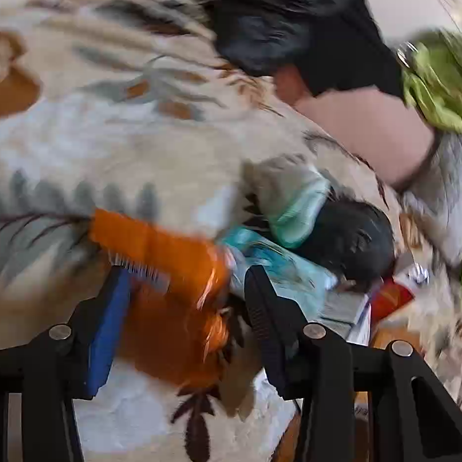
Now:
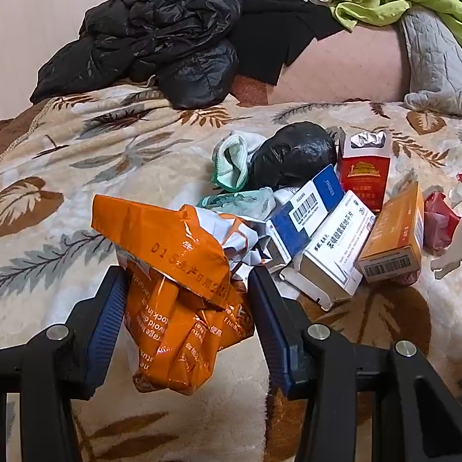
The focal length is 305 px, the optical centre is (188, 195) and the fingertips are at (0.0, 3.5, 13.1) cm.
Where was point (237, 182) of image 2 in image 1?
[293, 236]
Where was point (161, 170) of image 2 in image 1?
[204, 150]
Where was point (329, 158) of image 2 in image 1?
[383, 269]
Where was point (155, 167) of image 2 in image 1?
[198, 140]
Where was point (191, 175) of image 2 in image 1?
[228, 173]
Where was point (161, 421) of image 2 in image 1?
out of view
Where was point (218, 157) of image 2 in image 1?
[298, 197]
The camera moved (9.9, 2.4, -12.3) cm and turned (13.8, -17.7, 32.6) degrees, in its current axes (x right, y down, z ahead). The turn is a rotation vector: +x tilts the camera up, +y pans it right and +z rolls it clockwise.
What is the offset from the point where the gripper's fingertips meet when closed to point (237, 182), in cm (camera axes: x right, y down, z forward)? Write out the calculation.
In image 1: (293, 236)
Lens distortion: small
Corrected for the turn = (293, 236) rotated by (-13.8, 17.7, -32.6) degrees = (448, 216)
Disparity in x = 448 - 237 = 211 px
Pixels from centre = 448 - 188 = 260 px
Depth = (focal length * move right - pixels from centre * move ahead) / disparity = (305 * 9.9 - 260 * (-12.3)) / 211 = (3019.5 - (-3198)) / 211 = 6217.5 / 211 = 29.5 cm
Right of the camera = (x - centre x) * depth / focal length = (237 - 188) * 29.5 / 305 = 4.7 cm
Down from the camera = (y - centre y) * depth / focal length = (182 - 195) * 29.5 / 305 = -1.3 cm
Offset = (right, down, depth) - fingertips = (4.7, -1.3, 29.5) - (0.0, 3.5, 13.1) = (4.7, -4.8, 16.4) cm
Is that point where the fingertips would close? no
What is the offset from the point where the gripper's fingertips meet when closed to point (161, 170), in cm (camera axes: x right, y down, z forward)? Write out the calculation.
In image 1: (204, 150)
Lens distortion: small
Corrected for the turn = (204, 150) rotated by (-13.8, 17.7, -32.6) degrees = (290, 191)
Disparity in x = 290 - 161 = 129 px
Pixels from centre = 290 - 188 = 102 px
Depth = (focal length * move right - pixels from centre * move ahead) / disparity = (305 * 9.9 - 102 * (-12.3)) / 129 = (3019.5 - (-1254.6)) / 129 = 4274.1 / 129 = 33.1 cm
Right of the camera = (x - centre x) * depth / focal length = (161 - 188) * 33.1 / 305 = -2.9 cm
Down from the camera = (y - centre y) * depth / focal length = (170 - 195) * 33.1 / 305 = -2.7 cm
Offset = (right, down, depth) - fingertips = (-2.9, -2.7, 33.1) - (0.0, 3.5, 13.1) = (-2.9, -6.2, 20.0) cm
Is that point where the fingertips would close? no
